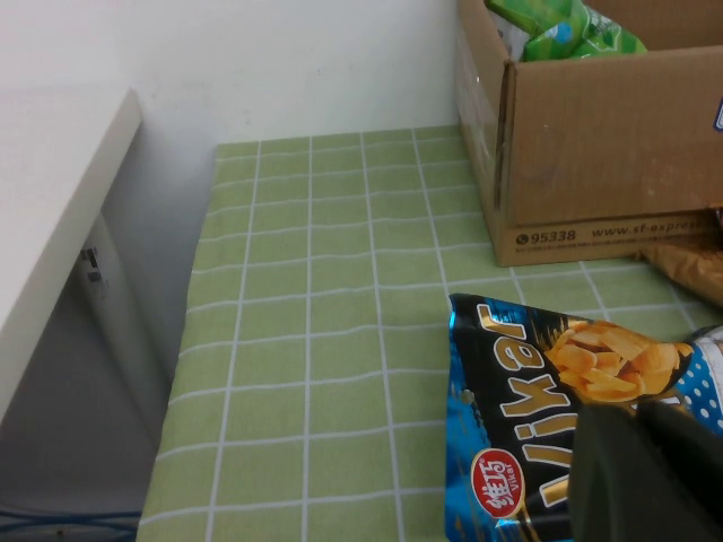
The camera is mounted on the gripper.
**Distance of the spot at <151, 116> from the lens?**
About 641 mm

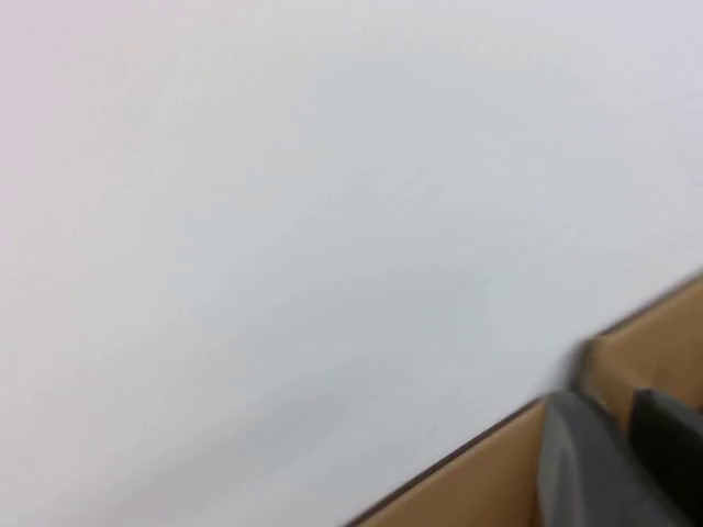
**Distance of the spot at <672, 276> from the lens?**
About 472 mm

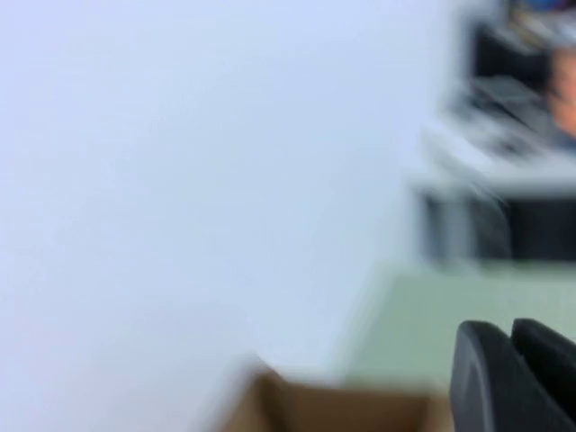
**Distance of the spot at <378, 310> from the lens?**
About 789 mm

